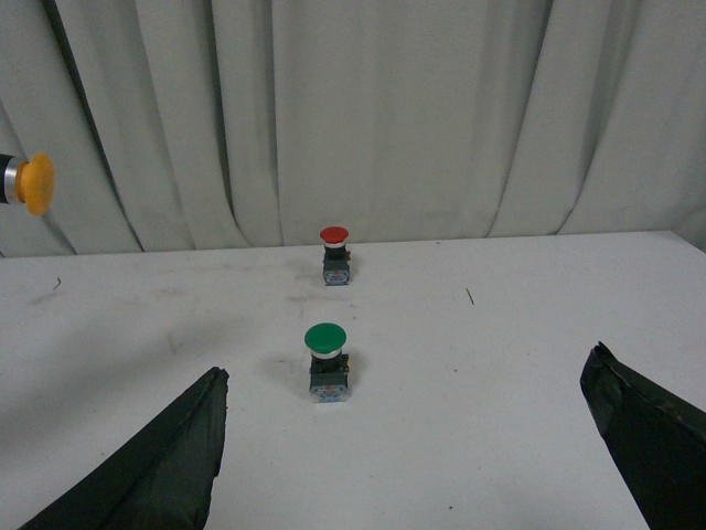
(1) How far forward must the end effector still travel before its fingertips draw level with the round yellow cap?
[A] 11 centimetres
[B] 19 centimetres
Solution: [B] 19 centimetres
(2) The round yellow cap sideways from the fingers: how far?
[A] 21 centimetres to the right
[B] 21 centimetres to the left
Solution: [B] 21 centimetres to the left
